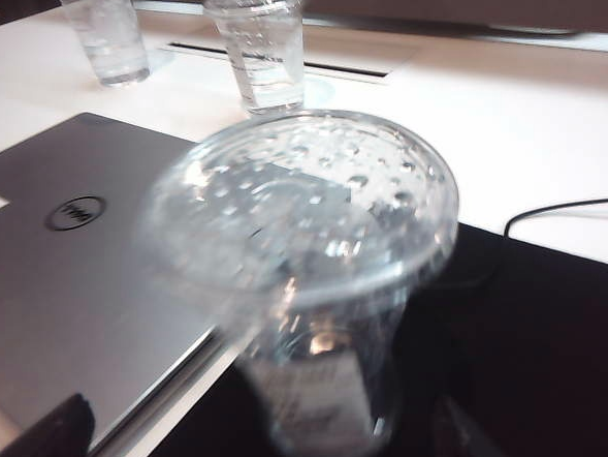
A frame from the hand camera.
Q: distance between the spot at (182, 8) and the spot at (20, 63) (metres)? 0.289
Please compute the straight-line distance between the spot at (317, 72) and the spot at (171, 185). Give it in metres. 0.444
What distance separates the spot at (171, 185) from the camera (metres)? 0.146
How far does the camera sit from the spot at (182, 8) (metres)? 0.858
